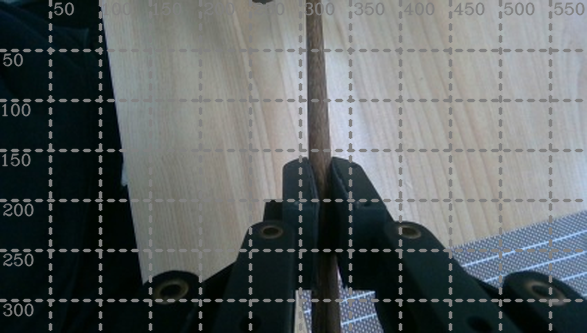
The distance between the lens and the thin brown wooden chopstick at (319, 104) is 122 mm.
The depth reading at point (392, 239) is 69 mm.
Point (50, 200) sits 184 mm from the camera.
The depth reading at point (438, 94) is 210 mm.
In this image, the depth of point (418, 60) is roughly 213 mm.
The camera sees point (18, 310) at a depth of 177 mm.
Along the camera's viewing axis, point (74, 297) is 188 mm out.
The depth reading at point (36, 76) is 200 mm.
